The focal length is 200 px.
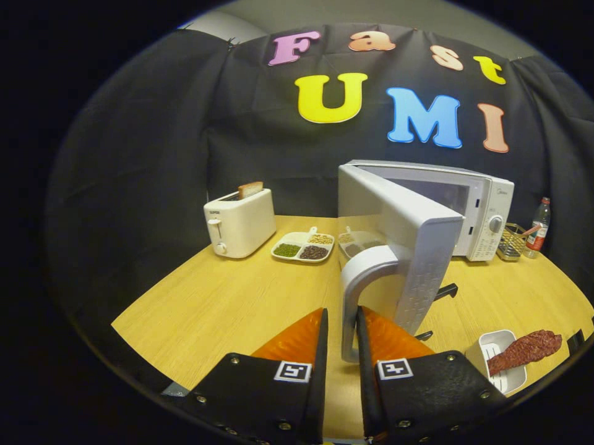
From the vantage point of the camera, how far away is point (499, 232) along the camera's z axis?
290 millimetres

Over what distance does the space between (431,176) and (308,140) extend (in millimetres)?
576

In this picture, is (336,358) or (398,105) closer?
(336,358)

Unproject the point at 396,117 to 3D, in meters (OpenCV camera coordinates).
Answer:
(0.371, -0.501, 0.640)

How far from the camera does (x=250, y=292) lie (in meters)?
0.38

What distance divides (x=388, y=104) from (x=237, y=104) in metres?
0.68

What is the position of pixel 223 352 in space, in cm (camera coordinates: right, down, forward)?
(-12.5, 21.6, 22.8)

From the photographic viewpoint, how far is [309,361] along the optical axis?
74mm

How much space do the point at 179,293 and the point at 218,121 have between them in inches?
34.32

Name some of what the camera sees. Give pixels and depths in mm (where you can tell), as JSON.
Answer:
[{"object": "microwave door", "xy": [409, 246], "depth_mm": 99}, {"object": "wooden table", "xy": [217, 303], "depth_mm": 346}, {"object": "white tray", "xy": [499, 342]}]

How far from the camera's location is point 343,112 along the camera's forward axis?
702 mm

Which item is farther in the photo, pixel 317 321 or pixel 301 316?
pixel 301 316

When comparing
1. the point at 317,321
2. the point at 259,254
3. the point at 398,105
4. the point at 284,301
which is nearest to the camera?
the point at 317,321

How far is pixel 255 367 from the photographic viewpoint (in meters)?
0.07

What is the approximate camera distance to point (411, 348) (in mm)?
70

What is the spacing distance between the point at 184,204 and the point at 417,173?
881 mm

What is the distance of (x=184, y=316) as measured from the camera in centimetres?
30.3

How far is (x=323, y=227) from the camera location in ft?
2.31
